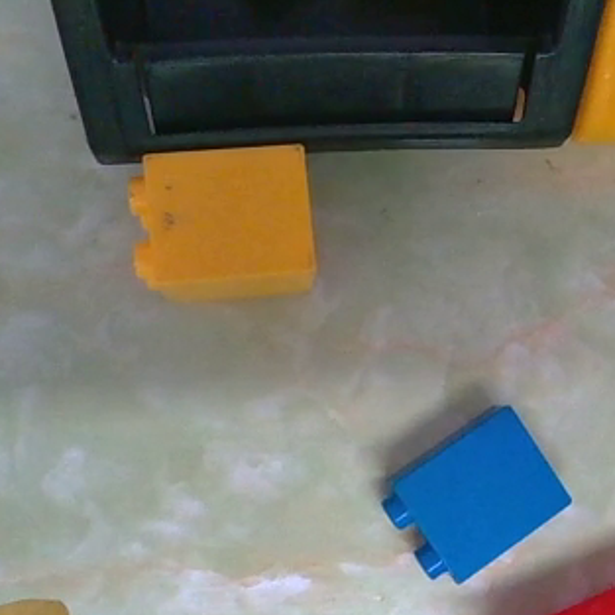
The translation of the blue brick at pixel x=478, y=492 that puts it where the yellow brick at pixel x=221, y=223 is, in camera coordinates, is 2.5 inches left, 2.7 inches up and 0.8 inches back.
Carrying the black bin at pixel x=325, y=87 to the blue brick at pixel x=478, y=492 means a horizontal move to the right in the frame.
